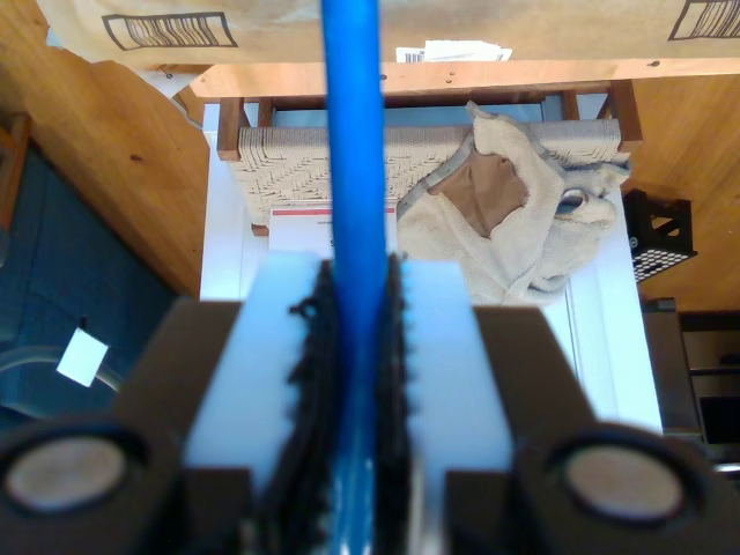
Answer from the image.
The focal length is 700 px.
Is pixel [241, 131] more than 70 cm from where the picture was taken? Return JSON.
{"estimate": true}

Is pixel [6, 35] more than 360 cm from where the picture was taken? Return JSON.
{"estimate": false}

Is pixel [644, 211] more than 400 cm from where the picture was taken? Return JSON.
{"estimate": false}

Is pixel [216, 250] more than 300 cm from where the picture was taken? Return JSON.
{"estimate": false}

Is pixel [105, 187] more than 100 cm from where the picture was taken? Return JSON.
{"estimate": true}

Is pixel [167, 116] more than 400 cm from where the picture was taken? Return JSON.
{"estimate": false}

